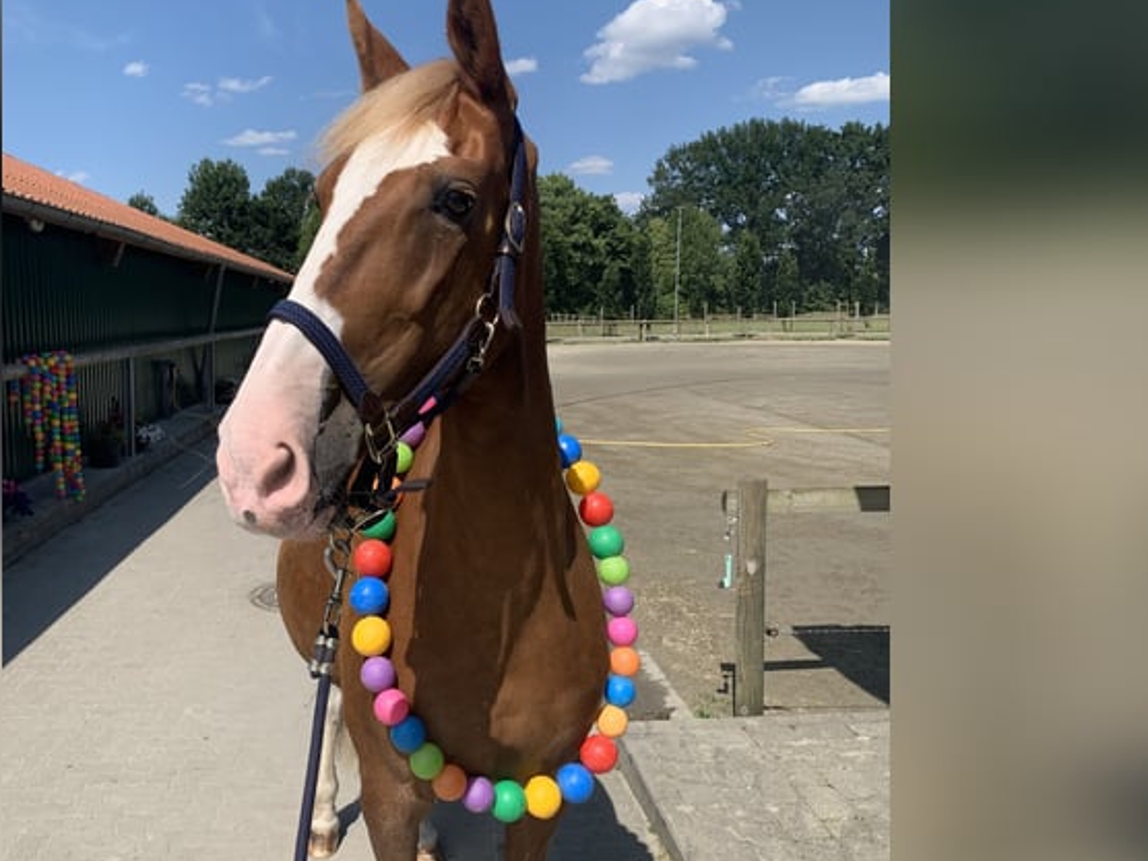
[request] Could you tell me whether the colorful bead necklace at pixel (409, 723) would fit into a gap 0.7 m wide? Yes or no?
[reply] Yes
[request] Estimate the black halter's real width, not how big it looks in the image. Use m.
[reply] Approx. 0.26 m
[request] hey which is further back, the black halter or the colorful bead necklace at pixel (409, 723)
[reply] The colorful bead necklace
